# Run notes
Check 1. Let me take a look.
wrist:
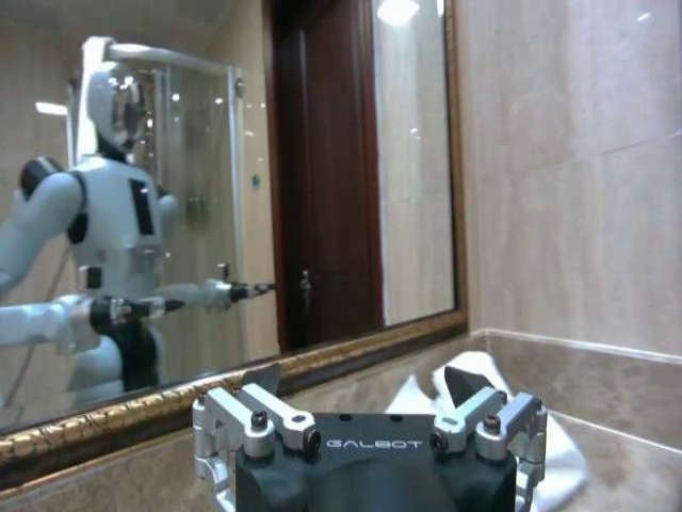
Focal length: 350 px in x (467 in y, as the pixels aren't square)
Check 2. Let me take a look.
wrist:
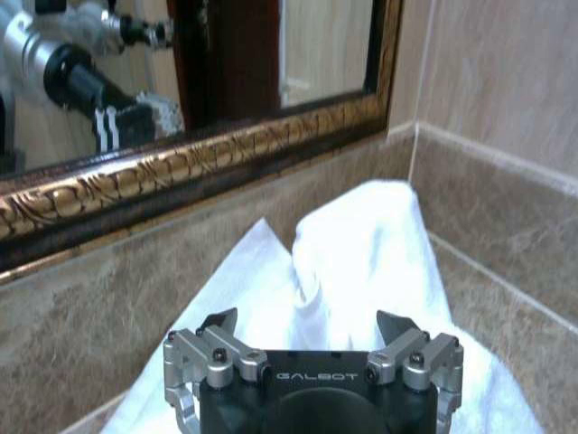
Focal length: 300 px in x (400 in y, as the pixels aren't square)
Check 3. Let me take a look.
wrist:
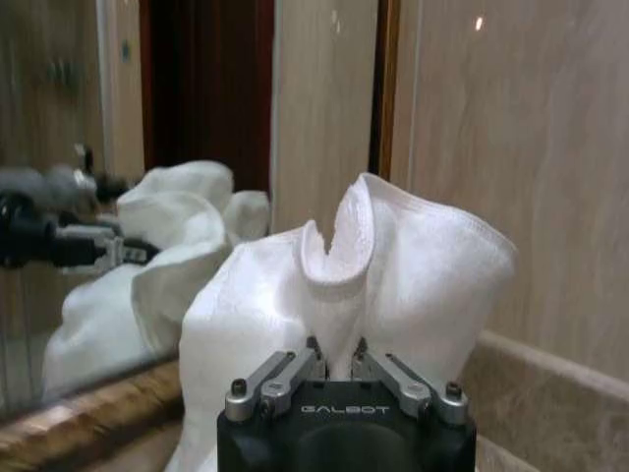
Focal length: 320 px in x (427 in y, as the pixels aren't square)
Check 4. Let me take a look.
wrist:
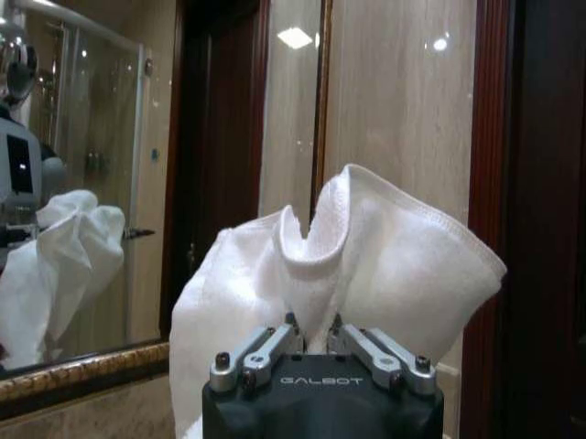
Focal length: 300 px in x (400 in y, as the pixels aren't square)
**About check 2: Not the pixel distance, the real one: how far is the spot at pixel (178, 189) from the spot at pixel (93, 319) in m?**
roughly 0.099 m

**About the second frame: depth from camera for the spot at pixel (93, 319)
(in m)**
Roughly 0.226 m.

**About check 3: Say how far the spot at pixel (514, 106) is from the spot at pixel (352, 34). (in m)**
Just about 0.285 m.

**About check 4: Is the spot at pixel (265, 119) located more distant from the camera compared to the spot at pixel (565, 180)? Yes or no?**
Yes.

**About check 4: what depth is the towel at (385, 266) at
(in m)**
I'd say 0.211 m.

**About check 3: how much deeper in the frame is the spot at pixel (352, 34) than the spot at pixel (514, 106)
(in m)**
That's about 0.142 m.

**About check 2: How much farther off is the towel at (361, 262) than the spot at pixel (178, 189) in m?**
Estimated 0.039 m.

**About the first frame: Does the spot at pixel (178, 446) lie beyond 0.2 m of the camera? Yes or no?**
Yes.

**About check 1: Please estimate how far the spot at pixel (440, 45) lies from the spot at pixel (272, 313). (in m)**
Best guess: 1.175 m.

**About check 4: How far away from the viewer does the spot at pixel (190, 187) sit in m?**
About 1.396 m.

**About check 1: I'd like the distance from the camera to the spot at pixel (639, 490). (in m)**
Maybe 0.518 m.

